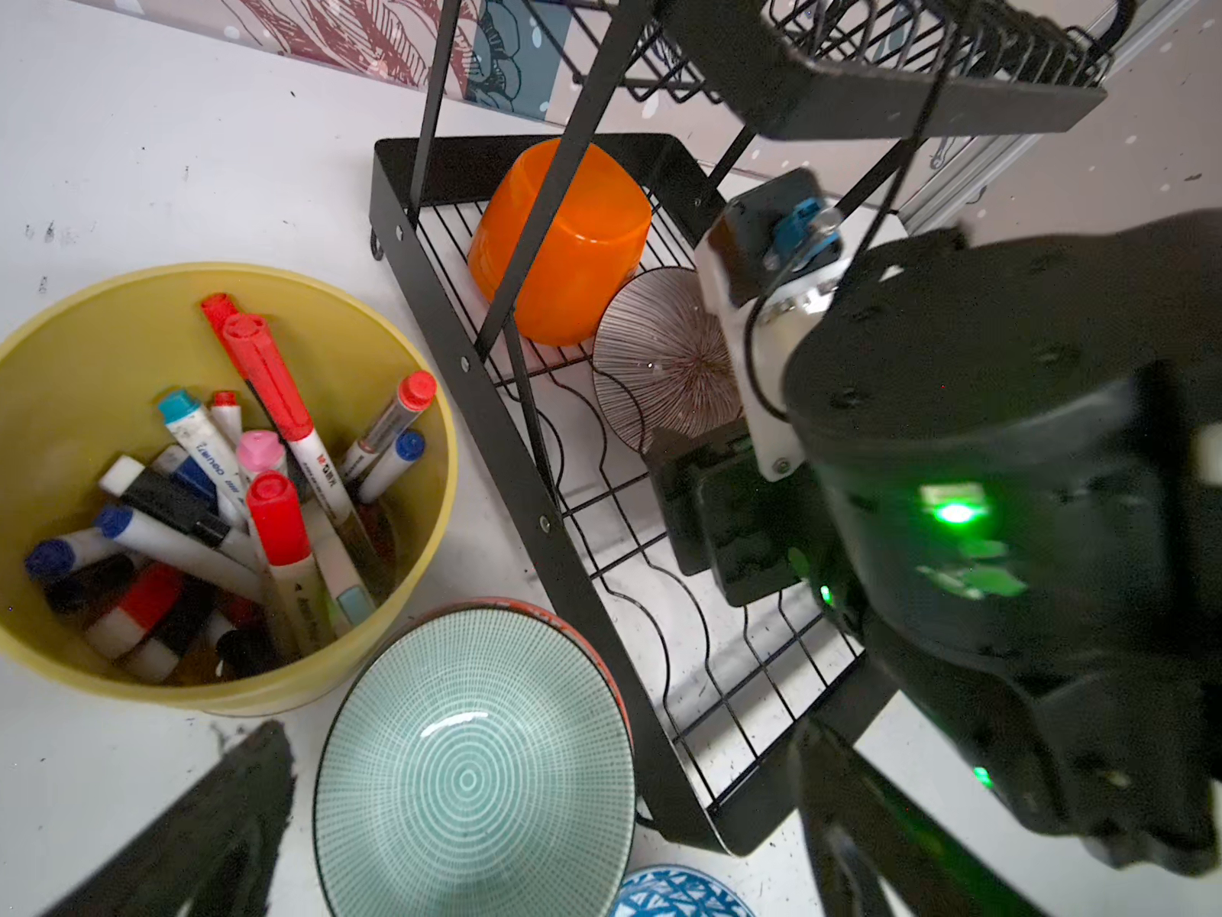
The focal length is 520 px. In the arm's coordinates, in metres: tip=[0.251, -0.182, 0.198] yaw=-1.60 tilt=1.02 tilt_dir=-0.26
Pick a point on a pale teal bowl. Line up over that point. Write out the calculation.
Pale teal bowl: at (473, 769)
Spot straight below the gripper: (413, 755)
Offset right in the picture ≈ 0.026 m
Offset up in the picture ≈ -0.006 m
Picture right, in the arm's axes = (cos(yaw), sin(yaw)) = (cos(-1.60), sin(-1.60)) = (-0.029, -1.000)
Picture up, in the arm's axes = (-sin(yaw), cos(yaw)) = (1.000, -0.029)
Move = offset right * picture right + offset up * picture up = 0.026 * (-0.029, -1.000) + (-0.006) * (1.000, -0.029) = (-0.007, -0.026) m
New position = tip + move = (0.251, -0.182) + (-0.007, -0.026) = (0.244, -0.208) m
Distance to move = sqrt((-0.007)^2 + (-0.026)^2) = 0.027 m
Lined up before the move (within 0.02 m)? 0.027 >= 0.02, so no
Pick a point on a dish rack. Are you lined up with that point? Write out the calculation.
Dish rack: at (546, 509)
Spot straight below the gripper: (413, 755)
Offset right in the picture ≈ 0.053 m
Offset up in the picture ≈ 0.102 m
Picture right, in the arm's axes = (cos(yaw), sin(yaw)) = (cos(-1.60), sin(-1.60)) = (-0.029, -1.000)
Picture up, in the arm's axes = (-sin(yaw), cos(yaw)) = (1.000, -0.029)
Move = offset right * picture right + offset up * picture up = 0.053 * (-0.029, -1.000) + 0.102 * (1.000, -0.029) = (0.100, -0.056) m
New position = tip + move = (0.251, -0.182) + (0.100, -0.056) = (0.351, -0.238) m
Distance to move = sqrt(0.100^2 + (-0.056)^2) = 0.115 m
Lined up (within 0.02 m)? 0.115 >= 0.02, so no
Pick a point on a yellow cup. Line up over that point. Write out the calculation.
Yellow cup: at (47, 380)
Spot straight below the gripper: (413, 755)
Offset right in the picture ≈ -0.120 m
Offset up in the picture ≈ 0.082 m
Picture right, in the arm's axes = (cos(yaw), sin(yaw)) = (cos(-1.60), sin(-1.60)) = (-0.029, -1.000)
Picture up, in the arm's axes = (-sin(yaw), cos(yaw)) = (1.000, -0.029)
Move = offset right * picture right + offset up * picture up = -0.120 * (-0.029, -1.000) + 0.082 * (1.000, -0.029) = (0.085, 0.118) m
New position = tip + move = (0.251, -0.182) + (0.085, 0.118) = (0.336, -0.064) m
Distance to move = sqrt(0.085^2 + 0.118^2) = 0.145 m
Lined up before the move (within 0.02 m)? 0.145 >= 0.02, so no
